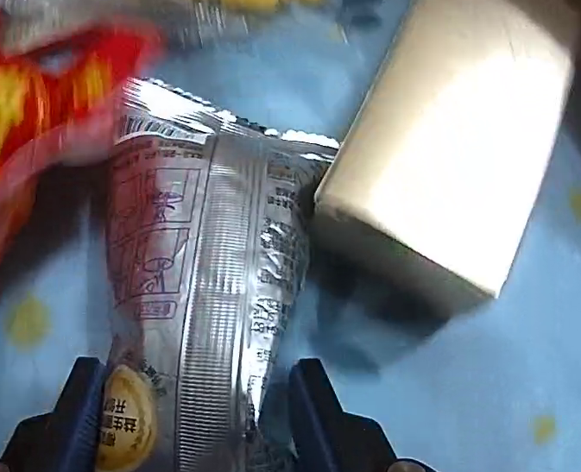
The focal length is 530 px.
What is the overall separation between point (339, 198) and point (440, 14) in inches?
2.22

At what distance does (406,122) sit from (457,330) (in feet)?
0.193

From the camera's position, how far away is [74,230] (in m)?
0.143

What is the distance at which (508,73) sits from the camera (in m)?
0.116

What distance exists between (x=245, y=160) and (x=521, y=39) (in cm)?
7.7

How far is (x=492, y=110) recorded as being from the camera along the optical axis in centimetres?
11.4

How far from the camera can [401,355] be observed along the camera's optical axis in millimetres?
136

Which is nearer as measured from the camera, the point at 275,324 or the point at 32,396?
the point at 275,324

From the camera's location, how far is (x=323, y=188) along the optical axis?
4.27 inches

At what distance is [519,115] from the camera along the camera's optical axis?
0.372 ft

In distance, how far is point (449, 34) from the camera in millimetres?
119

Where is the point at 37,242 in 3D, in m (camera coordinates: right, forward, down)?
(-0.073, 0.142, 0.002)

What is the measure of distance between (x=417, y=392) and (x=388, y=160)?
6.2 cm

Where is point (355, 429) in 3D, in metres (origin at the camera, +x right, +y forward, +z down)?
(0.012, 0.089, 0.034)

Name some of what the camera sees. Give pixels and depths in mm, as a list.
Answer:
- silver snack packet (202, 264): 99 mm
- beige box (461, 126): 112 mm

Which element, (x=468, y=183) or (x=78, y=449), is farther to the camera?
(x=468, y=183)

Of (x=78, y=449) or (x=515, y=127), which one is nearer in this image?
(x=78, y=449)

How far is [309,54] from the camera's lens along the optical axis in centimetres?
15.8
